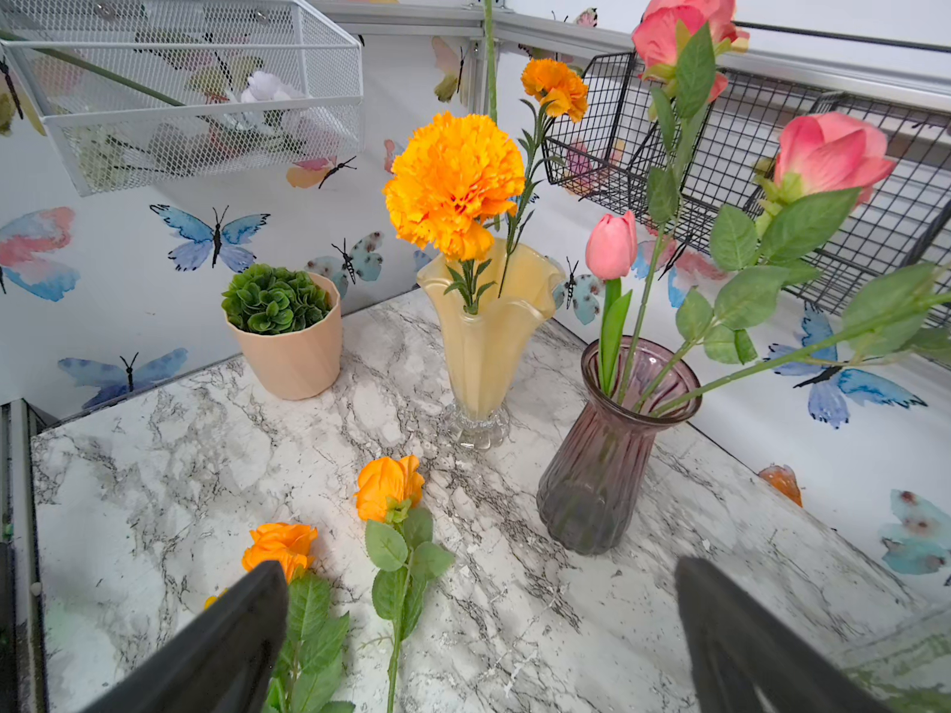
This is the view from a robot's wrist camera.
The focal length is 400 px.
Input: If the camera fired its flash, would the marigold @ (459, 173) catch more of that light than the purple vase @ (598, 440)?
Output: yes
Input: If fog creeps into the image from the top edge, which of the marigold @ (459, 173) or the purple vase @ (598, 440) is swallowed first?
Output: the marigold
